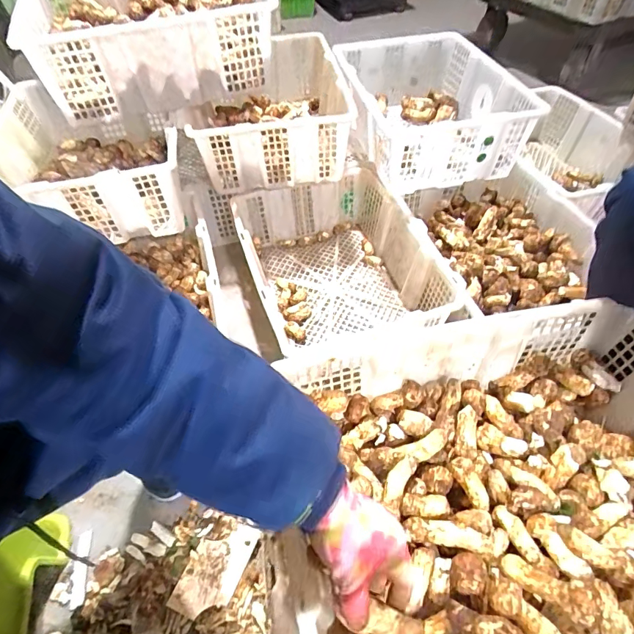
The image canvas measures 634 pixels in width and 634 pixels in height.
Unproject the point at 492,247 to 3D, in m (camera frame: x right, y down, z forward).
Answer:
(0.370, -0.147, 0.870)

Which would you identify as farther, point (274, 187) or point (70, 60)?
point (274, 187)

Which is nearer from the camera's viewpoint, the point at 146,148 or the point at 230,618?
the point at 230,618

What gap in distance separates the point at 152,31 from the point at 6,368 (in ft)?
2.605

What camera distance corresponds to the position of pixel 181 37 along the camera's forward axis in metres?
0.787

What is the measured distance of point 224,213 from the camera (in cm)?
102.2

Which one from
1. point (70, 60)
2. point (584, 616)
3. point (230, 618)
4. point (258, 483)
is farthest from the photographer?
point (70, 60)

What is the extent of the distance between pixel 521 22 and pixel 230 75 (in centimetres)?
155.4

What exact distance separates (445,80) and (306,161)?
486 millimetres

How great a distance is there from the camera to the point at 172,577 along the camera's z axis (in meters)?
0.610

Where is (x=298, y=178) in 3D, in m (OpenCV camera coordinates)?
(-0.044, -0.325, 0.968)

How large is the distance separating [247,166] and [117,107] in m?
0.275

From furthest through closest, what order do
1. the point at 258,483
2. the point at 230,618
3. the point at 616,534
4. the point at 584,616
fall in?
the point at 230,618
the point at 616,534
the point at 584,616
the point at 258,483

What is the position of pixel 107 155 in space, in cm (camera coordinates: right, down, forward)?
(-51.4, -39.5, 100.9)

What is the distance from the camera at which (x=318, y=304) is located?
36.66 inches

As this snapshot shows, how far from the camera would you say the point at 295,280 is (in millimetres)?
983

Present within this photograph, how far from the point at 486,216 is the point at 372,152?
333 millimetres

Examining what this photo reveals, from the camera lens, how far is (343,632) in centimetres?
39.9

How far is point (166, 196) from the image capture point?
2.593ft

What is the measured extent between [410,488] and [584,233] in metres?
0.682

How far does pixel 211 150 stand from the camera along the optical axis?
854 mm

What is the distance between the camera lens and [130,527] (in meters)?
0.670
